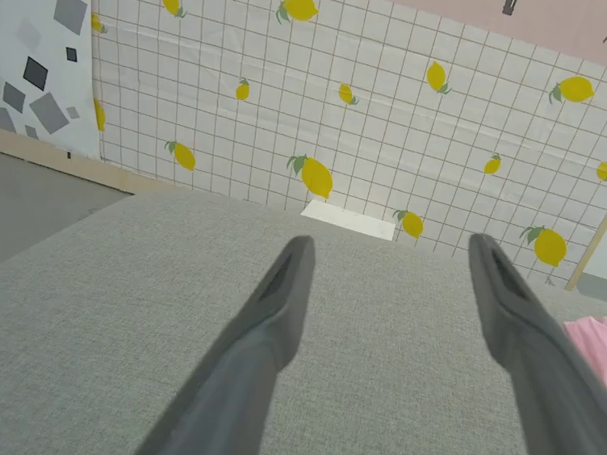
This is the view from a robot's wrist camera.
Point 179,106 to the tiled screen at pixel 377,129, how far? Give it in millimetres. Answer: 487 mm
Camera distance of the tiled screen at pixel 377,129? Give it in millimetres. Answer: Roughly 897 mm from the viewpoint.
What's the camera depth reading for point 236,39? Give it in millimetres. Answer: Close to 909 mm.
